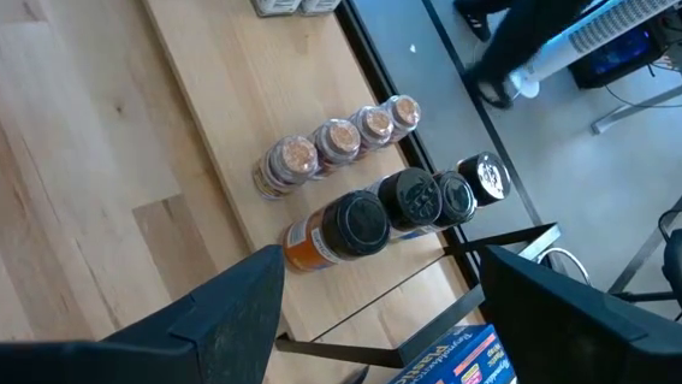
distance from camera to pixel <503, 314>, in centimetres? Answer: The camera is 9.2 centimetres from pixel <503, 314>.
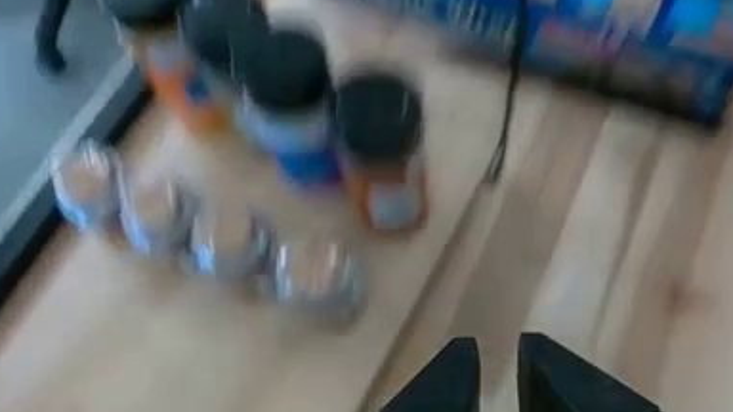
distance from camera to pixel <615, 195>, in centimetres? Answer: The camera is 40.4 centimetres from pixel <615, 195>.
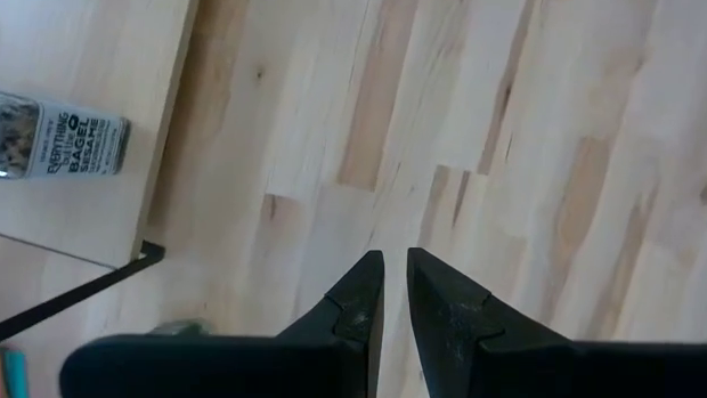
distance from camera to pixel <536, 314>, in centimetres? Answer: The camera is 30.3 centimetres from pixel <536, 314>.
